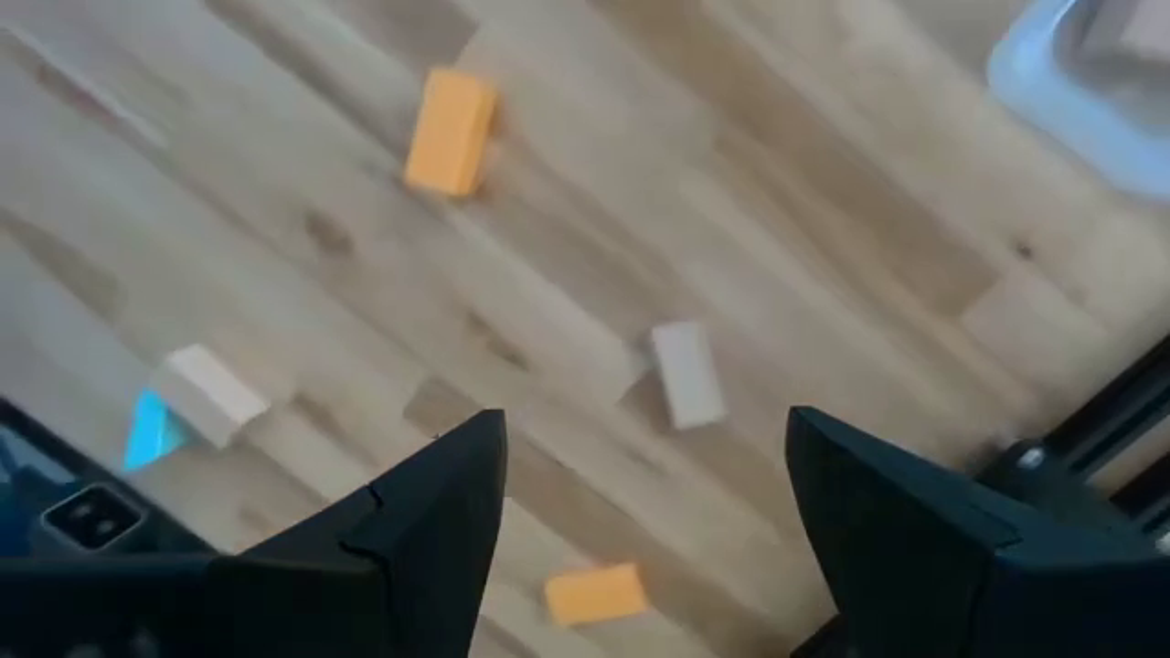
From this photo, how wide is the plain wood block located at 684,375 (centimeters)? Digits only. 3.1
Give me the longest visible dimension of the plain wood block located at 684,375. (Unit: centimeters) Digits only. 6.3
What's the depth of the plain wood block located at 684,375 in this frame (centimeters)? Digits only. 34.5
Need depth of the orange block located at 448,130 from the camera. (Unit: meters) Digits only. 0.309
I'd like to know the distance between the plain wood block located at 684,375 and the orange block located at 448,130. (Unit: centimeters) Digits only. 18.6
